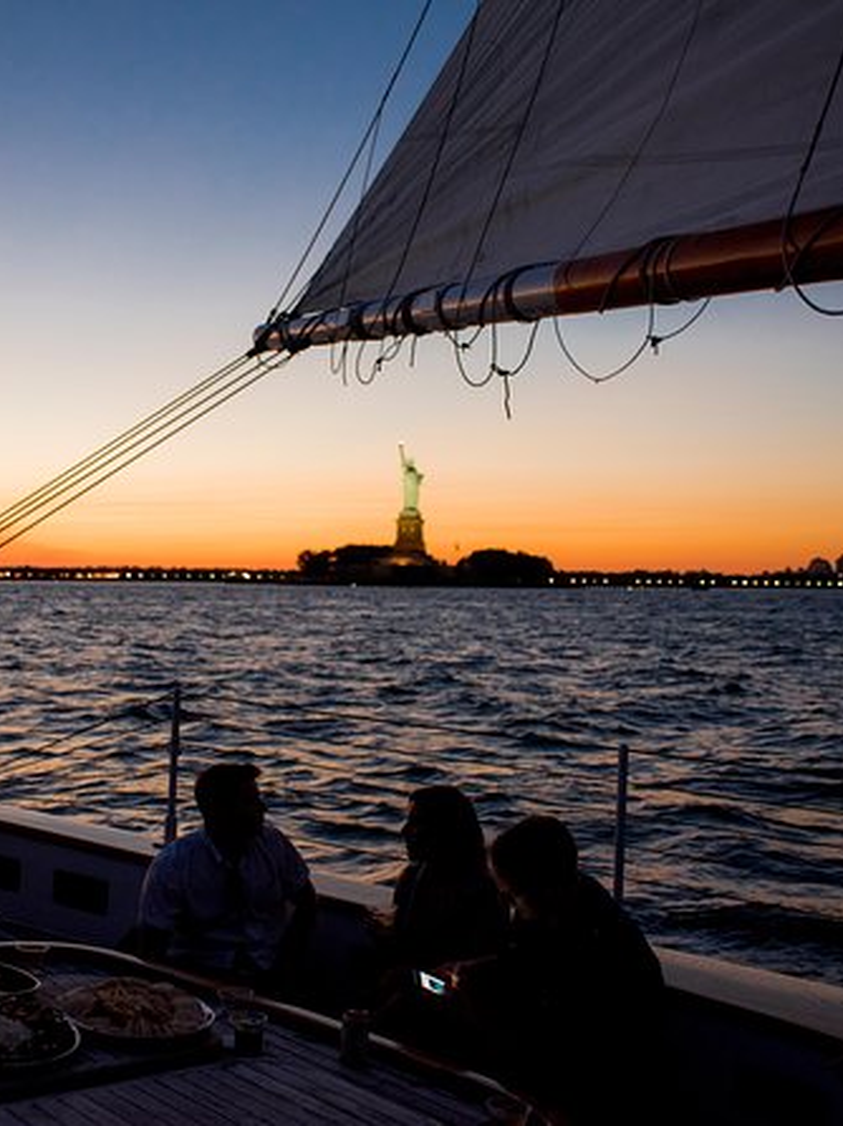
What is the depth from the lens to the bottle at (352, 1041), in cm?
349.2
